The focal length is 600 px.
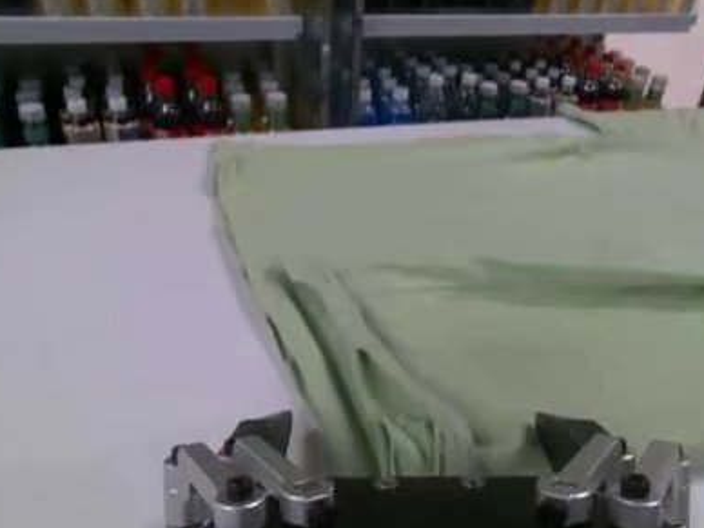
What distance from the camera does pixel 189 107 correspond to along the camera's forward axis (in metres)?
1.138

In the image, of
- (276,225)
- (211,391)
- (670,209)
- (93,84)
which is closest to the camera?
(211,391)

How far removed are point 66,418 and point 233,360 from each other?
0.228ft

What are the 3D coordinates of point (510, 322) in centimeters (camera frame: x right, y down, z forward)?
(8.2, 3.0, 30.3)

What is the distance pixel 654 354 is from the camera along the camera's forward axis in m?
0.287

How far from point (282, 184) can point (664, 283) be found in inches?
9.58

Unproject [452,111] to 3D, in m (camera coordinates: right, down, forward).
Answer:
(0.224, -0.336, 1.323)

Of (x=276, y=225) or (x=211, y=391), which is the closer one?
(x=211, y=391)

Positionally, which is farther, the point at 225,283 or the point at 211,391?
the point at 225,283

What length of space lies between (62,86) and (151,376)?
3.769 feet

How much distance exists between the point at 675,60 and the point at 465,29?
1268 millimetres

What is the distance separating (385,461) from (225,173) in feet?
0.793

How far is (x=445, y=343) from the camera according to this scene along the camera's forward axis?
28.4 cm

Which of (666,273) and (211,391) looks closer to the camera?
(211,391)

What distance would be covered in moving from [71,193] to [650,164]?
427 millimetres

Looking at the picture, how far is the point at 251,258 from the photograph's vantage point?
1.080 feet

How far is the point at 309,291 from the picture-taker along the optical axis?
30.2 cm

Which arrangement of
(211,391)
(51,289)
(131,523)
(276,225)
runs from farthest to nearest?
(276,225) > (51,289) > (211,391) > (131,523)

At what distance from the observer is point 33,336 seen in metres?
0.276

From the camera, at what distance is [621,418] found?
0.833 feet

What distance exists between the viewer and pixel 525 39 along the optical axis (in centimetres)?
152.3

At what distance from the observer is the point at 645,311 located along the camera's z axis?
31.5cm

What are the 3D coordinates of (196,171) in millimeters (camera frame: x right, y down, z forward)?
(-106, -63, 420)
